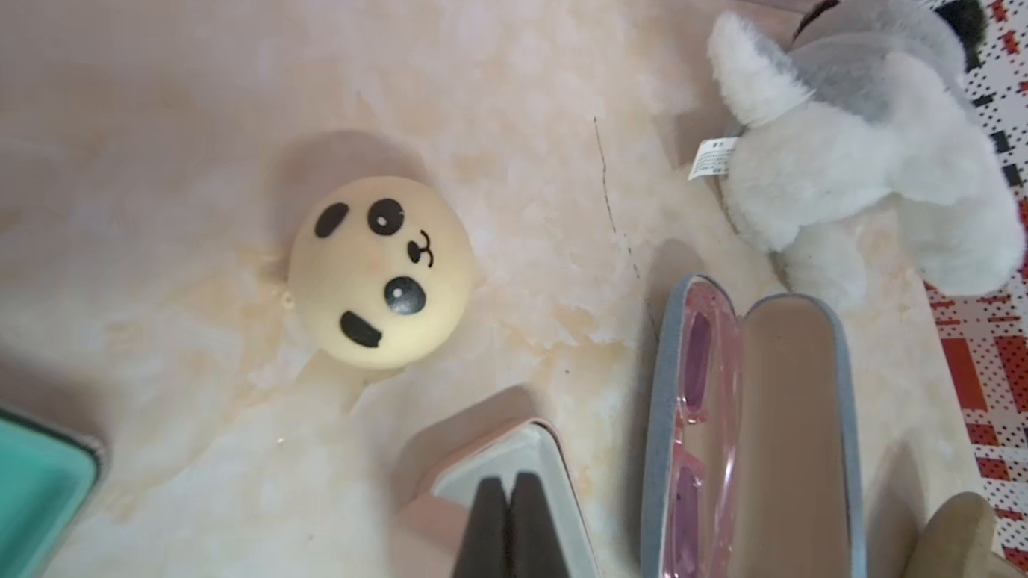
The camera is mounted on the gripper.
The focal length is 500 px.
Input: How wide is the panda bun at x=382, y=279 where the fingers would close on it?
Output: It's about 6.6 cm across.
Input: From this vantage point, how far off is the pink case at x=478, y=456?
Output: 21.4 cm, roughly.
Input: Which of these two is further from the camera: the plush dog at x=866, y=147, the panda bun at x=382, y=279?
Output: The plush dog is the farther one.
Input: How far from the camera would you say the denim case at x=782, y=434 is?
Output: That's 24.9 cm.
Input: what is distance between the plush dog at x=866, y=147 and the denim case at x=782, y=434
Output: I get 14.2 cm.
